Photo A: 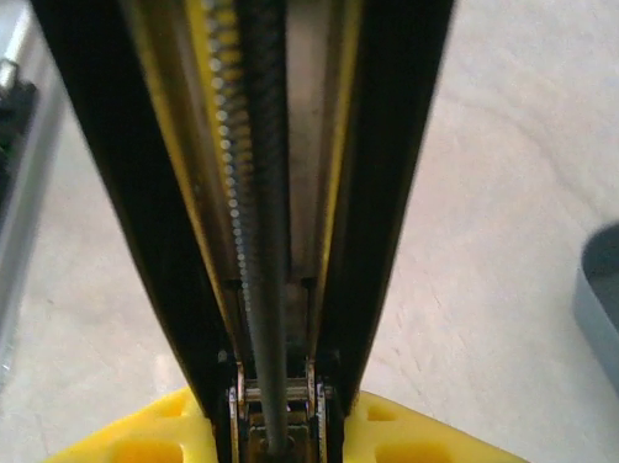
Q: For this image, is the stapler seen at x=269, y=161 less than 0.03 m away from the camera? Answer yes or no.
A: No.
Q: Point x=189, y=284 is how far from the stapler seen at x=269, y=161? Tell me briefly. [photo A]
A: 0.025 m
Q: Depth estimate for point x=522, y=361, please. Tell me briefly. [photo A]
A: Maybe 0.240 m.
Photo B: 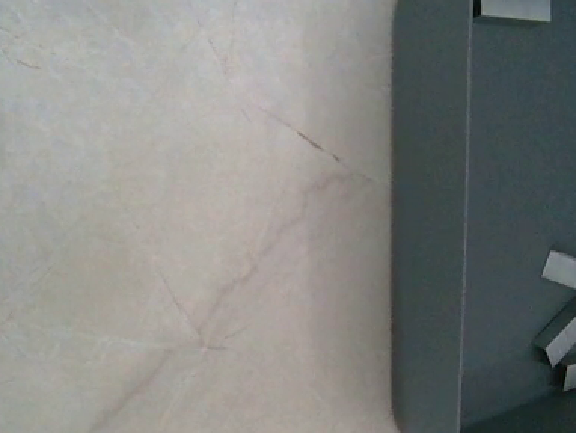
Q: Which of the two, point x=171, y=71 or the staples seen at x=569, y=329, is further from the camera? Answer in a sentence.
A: The staples seen at x=569, y=329 sit farther back.
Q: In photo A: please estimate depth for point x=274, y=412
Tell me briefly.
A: Close to 0.072 m.
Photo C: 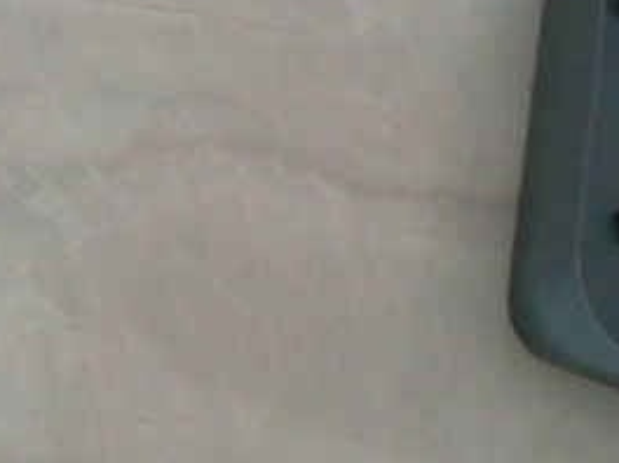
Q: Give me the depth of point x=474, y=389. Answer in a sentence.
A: It's 0.312 m away.
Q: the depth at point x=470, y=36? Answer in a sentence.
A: It's 0.358 m away.
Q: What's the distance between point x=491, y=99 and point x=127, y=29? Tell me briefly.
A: About 0.140 m, straight-line.
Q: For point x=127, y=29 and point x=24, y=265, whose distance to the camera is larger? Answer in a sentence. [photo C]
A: Point x=127, y=29 sits farther back.
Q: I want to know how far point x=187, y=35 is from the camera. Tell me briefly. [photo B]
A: Somewhere near 0.162 m.
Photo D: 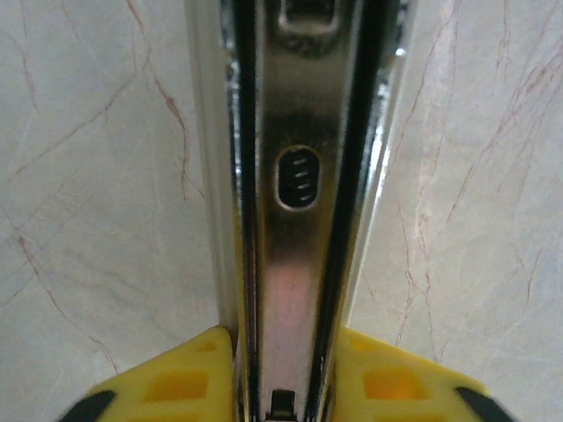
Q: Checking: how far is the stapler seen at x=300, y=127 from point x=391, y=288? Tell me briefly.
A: 0.076 m
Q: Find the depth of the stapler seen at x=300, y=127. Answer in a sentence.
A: Its depth is about 0.051 m.
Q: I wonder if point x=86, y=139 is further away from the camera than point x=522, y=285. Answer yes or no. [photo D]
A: No.
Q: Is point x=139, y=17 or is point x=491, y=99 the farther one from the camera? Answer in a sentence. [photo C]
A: Point x=491, y=99 is further away.
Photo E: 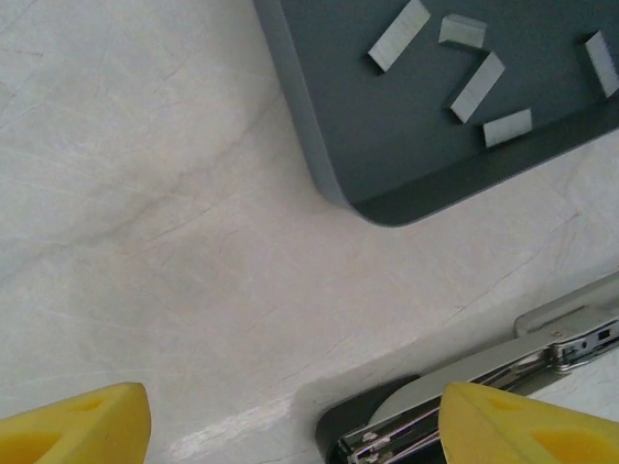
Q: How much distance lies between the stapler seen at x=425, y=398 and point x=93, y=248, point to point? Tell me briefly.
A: 0.167 m
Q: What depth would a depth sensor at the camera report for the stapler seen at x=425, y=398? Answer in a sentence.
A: It's roughly 0.210 m from the lens.
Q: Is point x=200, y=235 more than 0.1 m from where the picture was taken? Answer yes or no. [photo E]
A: Yes.
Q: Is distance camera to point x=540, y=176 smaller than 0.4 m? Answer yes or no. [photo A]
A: Yes.
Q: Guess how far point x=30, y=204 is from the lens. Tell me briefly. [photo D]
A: 0.091 m, roughly.
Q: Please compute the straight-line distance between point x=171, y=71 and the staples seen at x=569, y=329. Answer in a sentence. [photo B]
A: That's roughly 0.191 m.
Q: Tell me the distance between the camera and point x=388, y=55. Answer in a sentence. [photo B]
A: It's roughly 0.193 m from the lens.
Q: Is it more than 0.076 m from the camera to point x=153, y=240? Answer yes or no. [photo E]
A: Yes.
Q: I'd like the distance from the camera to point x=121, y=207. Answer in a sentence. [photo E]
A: Point x=121, y=207 sits about 0.173 m away.
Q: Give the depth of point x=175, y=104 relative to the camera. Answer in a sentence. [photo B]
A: It's roughly 0.162 m from the lens.
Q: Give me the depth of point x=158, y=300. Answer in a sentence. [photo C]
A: It's 0.267 m away.
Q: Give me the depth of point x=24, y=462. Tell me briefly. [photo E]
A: 0.068 m from the camera.
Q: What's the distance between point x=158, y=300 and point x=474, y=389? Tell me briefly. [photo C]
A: Just about 0.113 m.
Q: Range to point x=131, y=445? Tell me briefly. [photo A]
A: Looks like 0.068 m.
